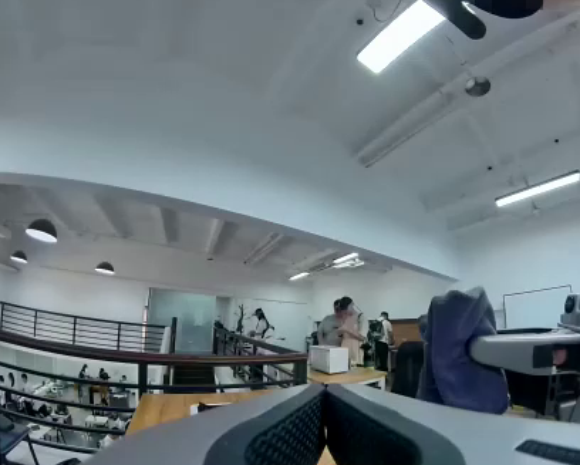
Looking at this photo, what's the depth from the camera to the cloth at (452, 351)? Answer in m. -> It's about 0.138 m away.
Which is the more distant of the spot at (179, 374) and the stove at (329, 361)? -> It's the spot at (179, 374).
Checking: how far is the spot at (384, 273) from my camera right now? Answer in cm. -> It's roughly 529.0 cm from the lens.
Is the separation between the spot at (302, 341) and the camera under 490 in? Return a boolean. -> true
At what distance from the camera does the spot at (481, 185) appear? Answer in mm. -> It's 2692 mm away.
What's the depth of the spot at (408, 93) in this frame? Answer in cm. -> Its depth is about 210.3 cm.
